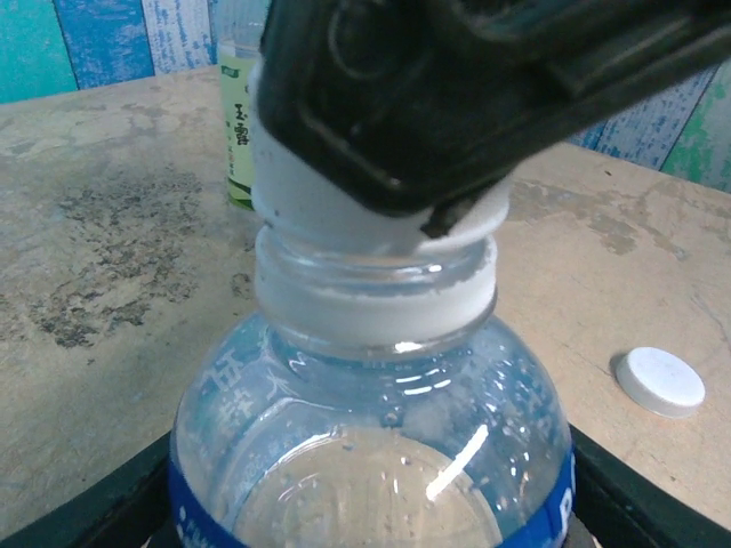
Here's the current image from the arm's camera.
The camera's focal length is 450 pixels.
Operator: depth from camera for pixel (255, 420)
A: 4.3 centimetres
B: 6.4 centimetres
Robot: B: 6.4 centimetres
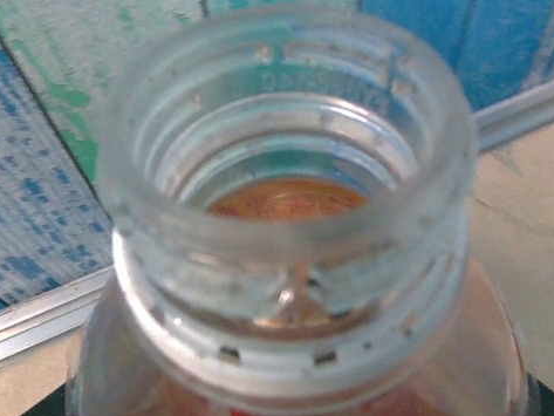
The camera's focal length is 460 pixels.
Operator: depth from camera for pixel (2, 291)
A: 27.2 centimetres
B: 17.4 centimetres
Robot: A: 27.2 centimetres
